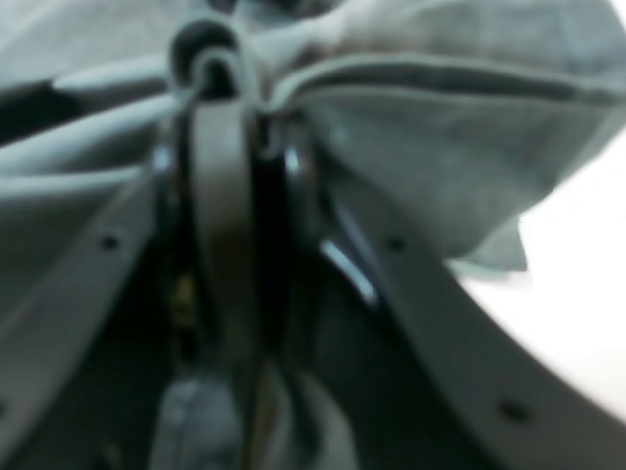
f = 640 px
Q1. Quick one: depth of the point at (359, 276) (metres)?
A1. About 0.082 metres.

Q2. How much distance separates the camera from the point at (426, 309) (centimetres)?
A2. About 7.2 centimetres.

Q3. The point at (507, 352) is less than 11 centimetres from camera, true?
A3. Yes.

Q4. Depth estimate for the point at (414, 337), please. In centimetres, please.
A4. About 6.7 centimetres.

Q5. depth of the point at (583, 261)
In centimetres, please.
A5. About 27.6 centimetres.

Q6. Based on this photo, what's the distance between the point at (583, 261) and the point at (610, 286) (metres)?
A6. About 0.014 metres.

